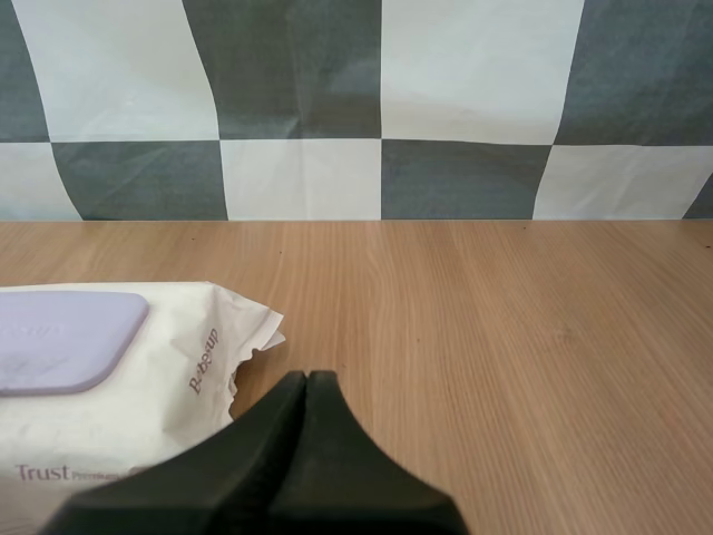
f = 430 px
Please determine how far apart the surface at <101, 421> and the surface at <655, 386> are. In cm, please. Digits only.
30.0
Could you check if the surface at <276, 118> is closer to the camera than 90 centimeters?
Yes
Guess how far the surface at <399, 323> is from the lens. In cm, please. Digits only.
31.0
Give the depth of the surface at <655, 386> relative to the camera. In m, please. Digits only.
0.264
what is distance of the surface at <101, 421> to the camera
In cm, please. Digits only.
17.0
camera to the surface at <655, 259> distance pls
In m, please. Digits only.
0.379
